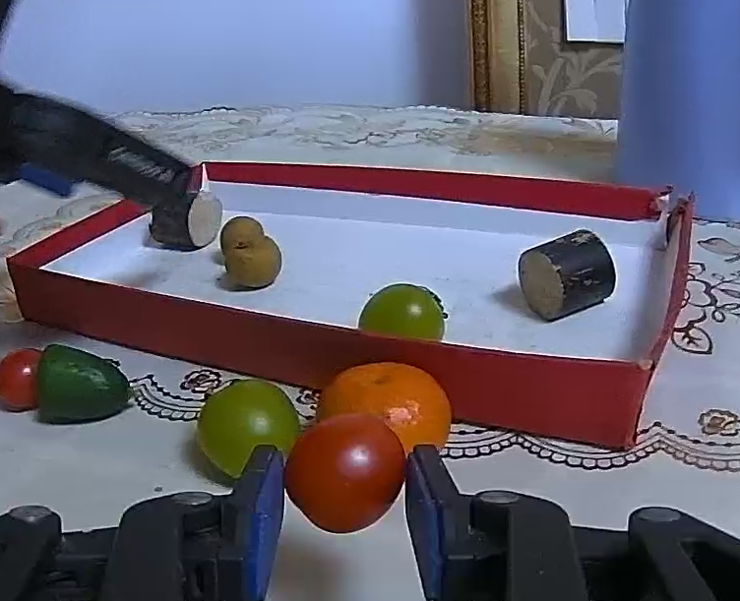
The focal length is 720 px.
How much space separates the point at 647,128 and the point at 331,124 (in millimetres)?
353

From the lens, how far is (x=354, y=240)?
430 millimetres

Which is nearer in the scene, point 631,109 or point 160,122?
point 631,109

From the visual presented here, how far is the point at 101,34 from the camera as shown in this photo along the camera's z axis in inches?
42.78

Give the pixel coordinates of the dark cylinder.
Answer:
(186, 221)

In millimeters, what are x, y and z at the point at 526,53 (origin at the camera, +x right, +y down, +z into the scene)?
(217, -336, 956)

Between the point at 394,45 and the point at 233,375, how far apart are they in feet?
2.835

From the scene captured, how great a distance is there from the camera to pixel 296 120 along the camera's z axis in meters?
0.752

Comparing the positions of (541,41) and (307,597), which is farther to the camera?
(541,41)

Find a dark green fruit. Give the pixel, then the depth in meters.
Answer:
[82,385], 0.268 meters

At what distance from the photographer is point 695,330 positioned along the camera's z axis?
315mm

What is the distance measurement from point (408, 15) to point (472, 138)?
0.476 m

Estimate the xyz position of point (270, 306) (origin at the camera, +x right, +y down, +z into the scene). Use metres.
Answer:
(-0.049, 0.003, 0.361)

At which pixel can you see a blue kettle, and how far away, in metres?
(714, 44), 0.407 metres

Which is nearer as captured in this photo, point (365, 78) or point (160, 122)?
point (160, 122)

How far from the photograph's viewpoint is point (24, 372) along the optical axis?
0.928 feet

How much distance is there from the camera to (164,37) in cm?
108.2

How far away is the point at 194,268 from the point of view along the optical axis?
0.414m

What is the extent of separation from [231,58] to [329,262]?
0.794 metres

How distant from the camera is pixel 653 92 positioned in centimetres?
45.2

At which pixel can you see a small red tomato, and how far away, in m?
(15,379), 0.282 m
